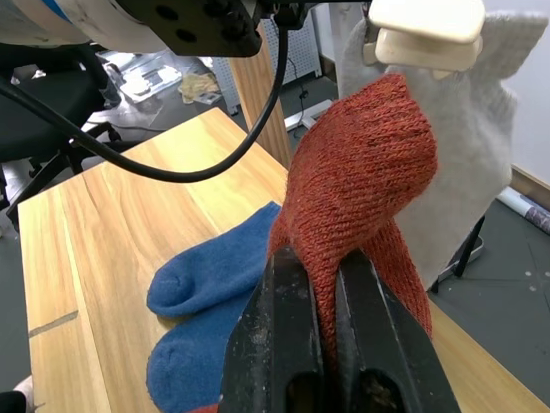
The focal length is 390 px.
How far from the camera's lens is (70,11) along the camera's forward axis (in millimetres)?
127

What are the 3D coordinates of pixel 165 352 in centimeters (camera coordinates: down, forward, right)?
(10.7, 28.5, -8.0)

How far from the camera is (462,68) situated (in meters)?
0.083

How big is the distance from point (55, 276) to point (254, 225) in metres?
0.206

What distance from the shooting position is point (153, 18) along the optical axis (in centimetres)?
11.5

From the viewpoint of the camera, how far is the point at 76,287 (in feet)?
1.210

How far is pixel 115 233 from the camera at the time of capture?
0.410 m

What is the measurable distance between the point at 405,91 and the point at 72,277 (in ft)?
1.272

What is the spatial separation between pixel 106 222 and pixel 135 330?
15.2 centimetres

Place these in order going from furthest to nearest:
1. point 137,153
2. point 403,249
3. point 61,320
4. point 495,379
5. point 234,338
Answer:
point 137,153 → point 61,320 → point 495,379 → point 403,249 → point 234,338

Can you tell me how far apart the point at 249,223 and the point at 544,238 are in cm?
102.2

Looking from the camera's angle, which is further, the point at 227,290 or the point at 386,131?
the point at 227,290

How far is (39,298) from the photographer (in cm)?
36.7

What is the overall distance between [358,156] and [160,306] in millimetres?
282

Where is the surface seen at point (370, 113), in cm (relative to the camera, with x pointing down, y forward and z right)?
(-1.8, 7.5, 1.8)

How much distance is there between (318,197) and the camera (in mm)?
75

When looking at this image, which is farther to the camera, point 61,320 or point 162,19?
point 61,320

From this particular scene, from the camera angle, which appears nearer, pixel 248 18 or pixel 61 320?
pixel 248 18

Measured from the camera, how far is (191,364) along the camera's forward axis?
27.5cm

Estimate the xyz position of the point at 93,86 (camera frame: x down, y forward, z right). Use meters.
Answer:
(-0.396, 1.285, -0.600)

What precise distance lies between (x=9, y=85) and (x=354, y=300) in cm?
15.2

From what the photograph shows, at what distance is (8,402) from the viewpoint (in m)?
0.945

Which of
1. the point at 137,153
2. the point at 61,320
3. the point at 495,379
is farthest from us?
the point at 137,153
